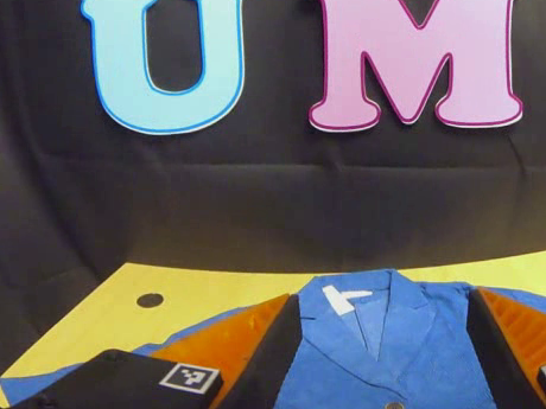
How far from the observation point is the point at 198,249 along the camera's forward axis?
2.567 ft

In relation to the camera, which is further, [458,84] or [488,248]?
[488,248]

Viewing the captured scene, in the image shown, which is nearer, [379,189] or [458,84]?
[458,84]

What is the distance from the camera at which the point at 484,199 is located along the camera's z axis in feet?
1.961

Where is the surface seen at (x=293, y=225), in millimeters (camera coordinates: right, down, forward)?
(37, 45, 709)

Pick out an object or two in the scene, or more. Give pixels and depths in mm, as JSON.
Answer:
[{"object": "small white tag", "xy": [342, 298], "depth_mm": 668}]

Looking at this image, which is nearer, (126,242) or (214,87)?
(214,87)

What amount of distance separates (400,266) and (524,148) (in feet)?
1.143

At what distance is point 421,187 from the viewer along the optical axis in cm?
61.9

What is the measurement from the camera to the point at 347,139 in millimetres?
607

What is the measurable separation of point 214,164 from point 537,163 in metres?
0.583

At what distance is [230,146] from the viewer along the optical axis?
65.8 centimetres

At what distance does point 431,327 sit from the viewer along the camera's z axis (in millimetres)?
538

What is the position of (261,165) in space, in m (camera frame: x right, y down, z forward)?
(-0.020, -0.076, 0.662)

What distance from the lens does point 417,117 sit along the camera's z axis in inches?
22.06

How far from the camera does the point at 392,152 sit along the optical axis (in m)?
0.601

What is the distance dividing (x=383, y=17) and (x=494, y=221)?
46.1cm

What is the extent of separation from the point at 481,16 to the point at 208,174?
566 millimetres
